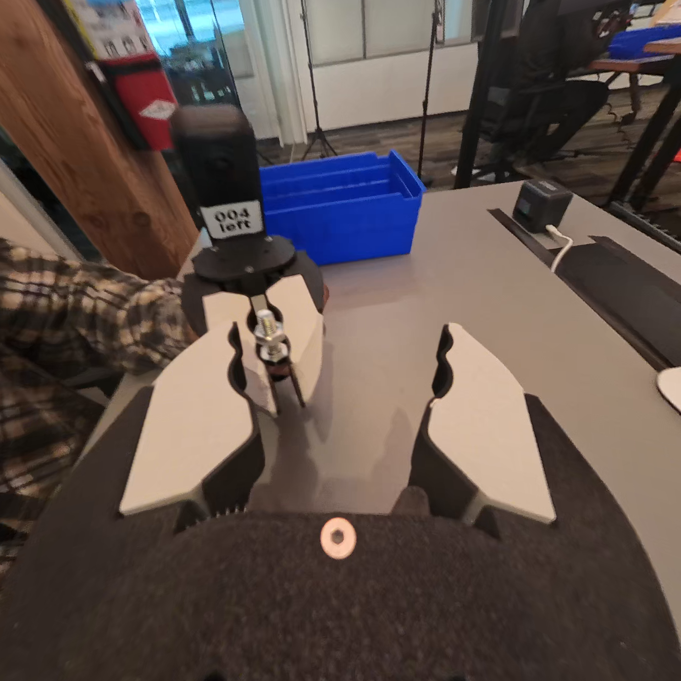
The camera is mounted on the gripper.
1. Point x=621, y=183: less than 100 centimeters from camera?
no
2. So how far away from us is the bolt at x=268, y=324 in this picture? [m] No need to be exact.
0.14 meters
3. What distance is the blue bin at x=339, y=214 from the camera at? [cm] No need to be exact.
40 centimeters
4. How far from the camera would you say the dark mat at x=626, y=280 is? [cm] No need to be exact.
38 centimeters
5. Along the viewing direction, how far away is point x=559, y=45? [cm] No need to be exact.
164 centimeters
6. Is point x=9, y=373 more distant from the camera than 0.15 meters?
yes
